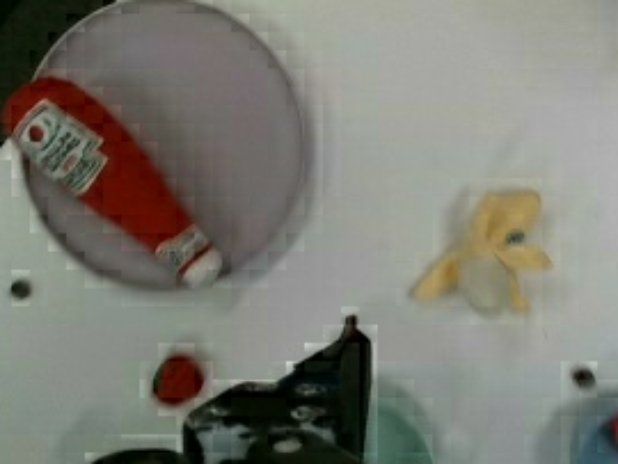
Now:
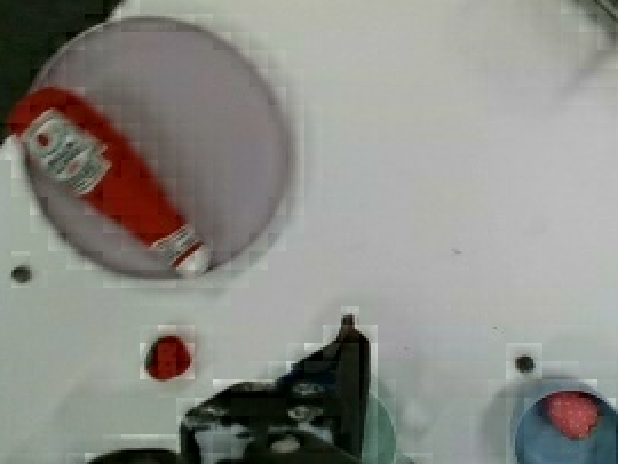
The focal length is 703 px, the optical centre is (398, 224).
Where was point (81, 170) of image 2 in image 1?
moved
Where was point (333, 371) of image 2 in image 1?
on the gripper
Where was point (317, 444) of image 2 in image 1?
on the gripper
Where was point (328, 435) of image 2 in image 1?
on the gripper
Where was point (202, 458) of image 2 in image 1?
on the gripper
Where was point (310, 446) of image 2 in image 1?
on the gripper
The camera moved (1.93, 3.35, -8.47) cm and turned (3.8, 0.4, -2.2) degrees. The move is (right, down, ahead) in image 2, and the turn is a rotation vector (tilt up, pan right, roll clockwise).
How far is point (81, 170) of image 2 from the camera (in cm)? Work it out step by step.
Same point in image 1: it moved, so can't triangulate
Depth ≈ 54.5 cm
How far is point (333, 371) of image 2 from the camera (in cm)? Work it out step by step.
Same point in image 1: it moves with the camera, so can't triangulate
Depth ≈ 13.1 cm
